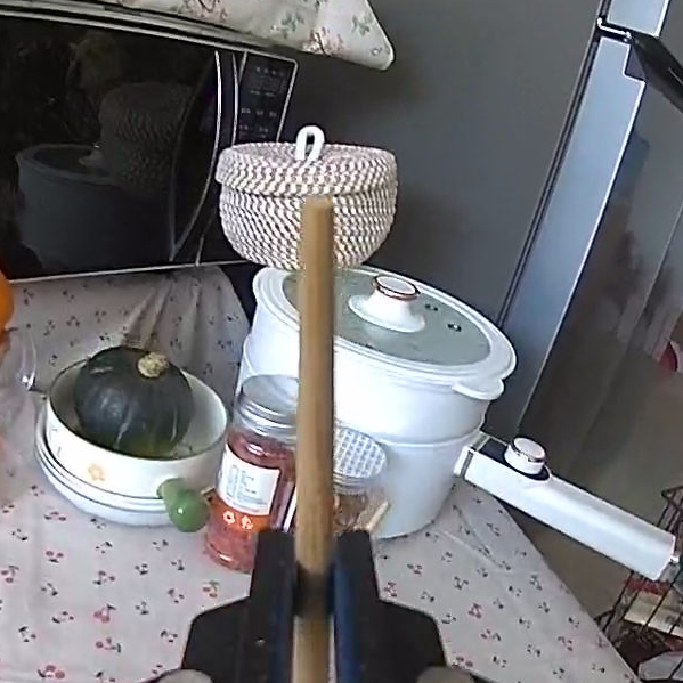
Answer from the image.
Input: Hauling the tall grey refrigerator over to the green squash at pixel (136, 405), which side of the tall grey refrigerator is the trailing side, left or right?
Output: right
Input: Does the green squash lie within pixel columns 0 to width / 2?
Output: yes
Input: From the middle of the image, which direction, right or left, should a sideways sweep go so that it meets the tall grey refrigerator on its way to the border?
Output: right
